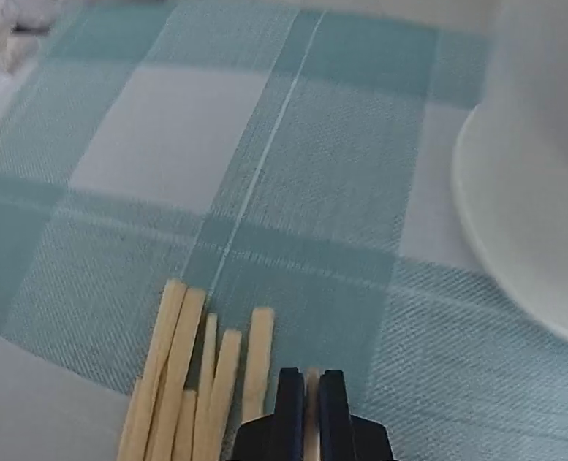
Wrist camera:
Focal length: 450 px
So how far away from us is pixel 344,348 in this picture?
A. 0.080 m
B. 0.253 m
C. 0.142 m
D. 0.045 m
C.
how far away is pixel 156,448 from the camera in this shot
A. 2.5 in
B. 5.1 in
B.
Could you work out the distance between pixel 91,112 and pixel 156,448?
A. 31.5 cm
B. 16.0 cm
B.
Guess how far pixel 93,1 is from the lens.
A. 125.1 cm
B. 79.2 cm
B.
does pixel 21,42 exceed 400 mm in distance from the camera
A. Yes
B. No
A.
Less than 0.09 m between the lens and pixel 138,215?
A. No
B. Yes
A.
